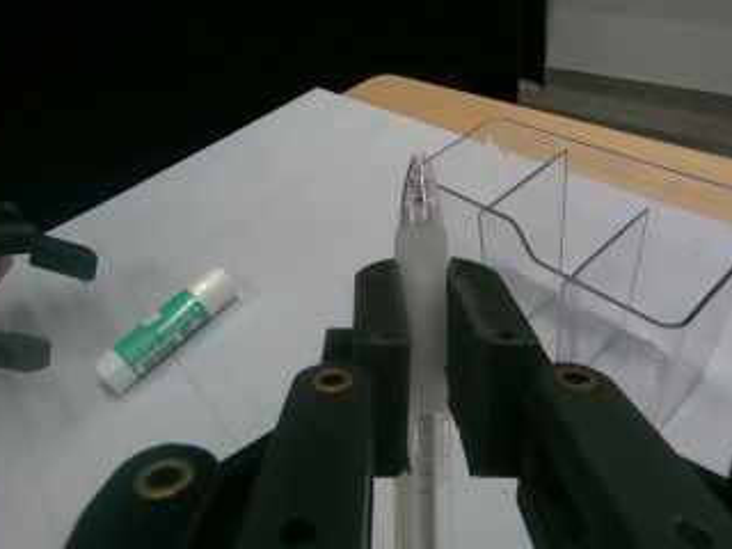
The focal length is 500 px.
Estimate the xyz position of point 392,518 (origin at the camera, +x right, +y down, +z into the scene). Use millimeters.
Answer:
(12, 108, 220)

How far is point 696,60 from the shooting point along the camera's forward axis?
1399mm

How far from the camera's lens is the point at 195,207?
17.68 inches

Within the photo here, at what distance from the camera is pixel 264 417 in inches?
10.73

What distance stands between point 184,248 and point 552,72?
5.671 ft

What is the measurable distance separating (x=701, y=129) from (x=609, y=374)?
1.58m

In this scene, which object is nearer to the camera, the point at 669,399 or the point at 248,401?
the point at 669,399

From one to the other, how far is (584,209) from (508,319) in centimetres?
18.1

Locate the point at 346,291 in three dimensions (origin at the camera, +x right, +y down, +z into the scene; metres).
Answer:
(-0.013, 0.011, 0.329)

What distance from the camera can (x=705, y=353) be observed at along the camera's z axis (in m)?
0.20

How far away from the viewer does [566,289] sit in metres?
0.19

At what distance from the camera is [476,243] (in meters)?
0.22

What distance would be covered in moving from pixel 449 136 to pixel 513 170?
20.5cm

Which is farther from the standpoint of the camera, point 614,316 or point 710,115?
point 710,115

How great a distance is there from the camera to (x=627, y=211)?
0.714 feet

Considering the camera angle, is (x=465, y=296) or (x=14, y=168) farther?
(x=14, y=168)

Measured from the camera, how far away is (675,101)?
4.909ft

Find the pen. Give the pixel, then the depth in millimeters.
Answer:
[419,245], 95 millimeters

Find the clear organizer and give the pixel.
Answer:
(627, 245)
